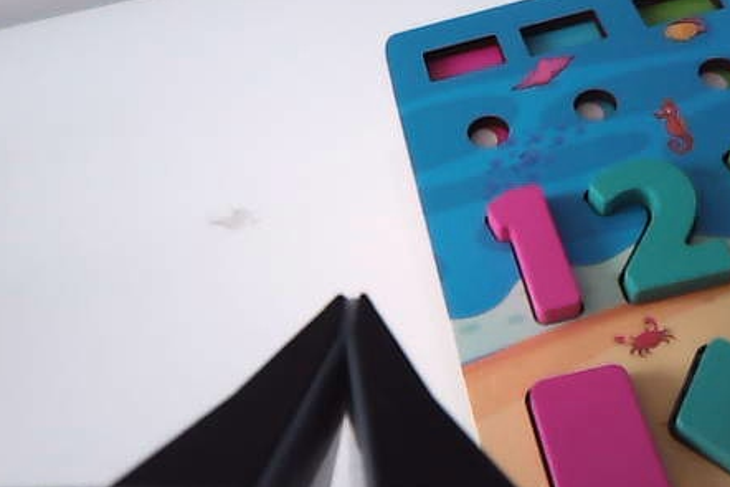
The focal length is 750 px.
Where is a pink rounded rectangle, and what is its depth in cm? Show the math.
Position in the image: (600, 438)
Edge pixels: (545, 465), (651, 433)
Size in the image = sqrt((651 - 545)^2 + (465 - 433)^2) = 111 px
Physical size ≈ 2.4 cm
Depth = focal length * physical size / size in the image = 750 * 2.4 / 111 = 16.2 cm
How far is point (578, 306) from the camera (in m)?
0.185
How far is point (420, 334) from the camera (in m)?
0.233
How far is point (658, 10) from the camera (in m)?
0.246
